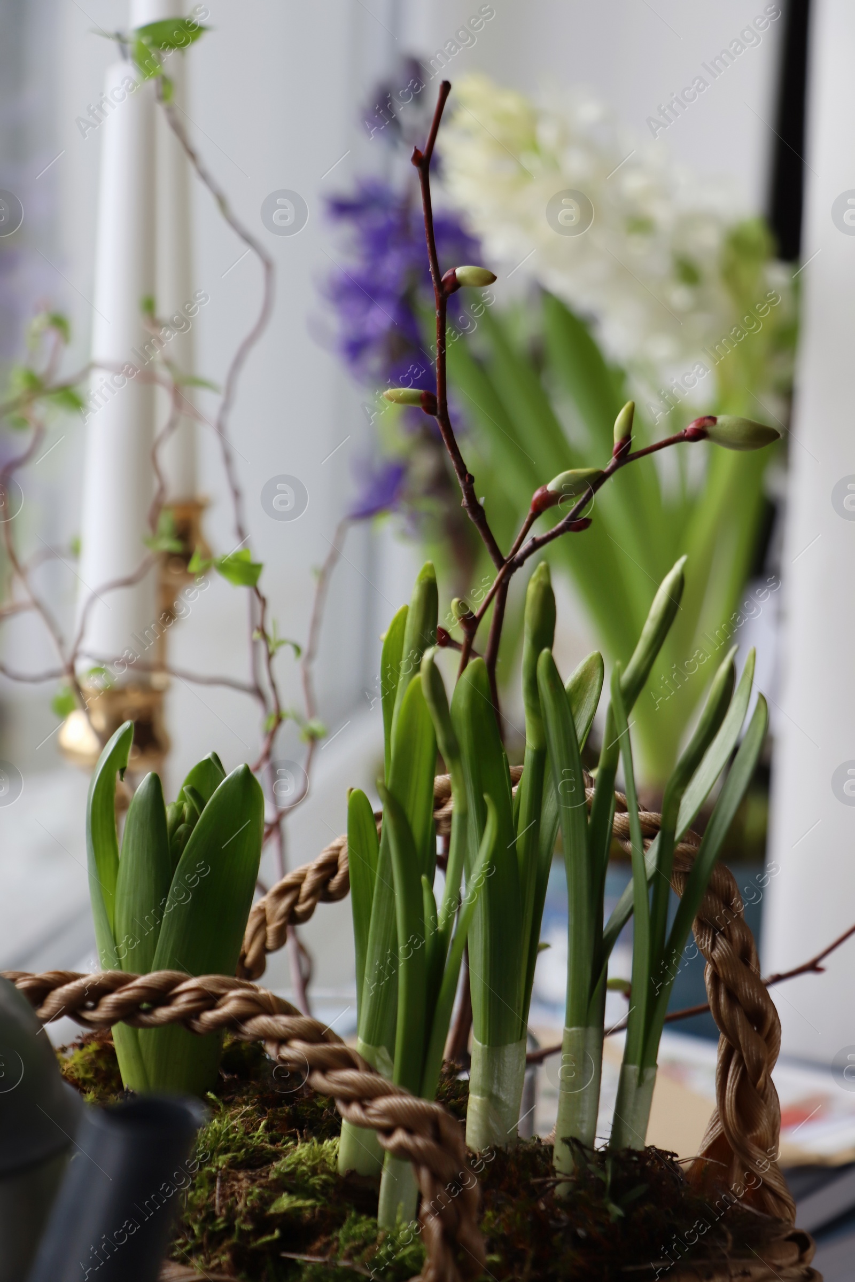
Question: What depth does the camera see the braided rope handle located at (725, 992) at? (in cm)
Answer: approx. 40.7 centimetres

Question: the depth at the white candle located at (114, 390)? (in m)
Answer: approx. 0.605 metres

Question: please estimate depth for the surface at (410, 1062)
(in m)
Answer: approx. 0.405 metres

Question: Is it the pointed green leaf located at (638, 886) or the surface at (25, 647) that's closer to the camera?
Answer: the pointed green leaf located at (638, 886)

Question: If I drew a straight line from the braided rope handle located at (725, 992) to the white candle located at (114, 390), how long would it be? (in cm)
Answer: approx. 33.1 centimetres

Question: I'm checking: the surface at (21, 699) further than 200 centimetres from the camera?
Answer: no

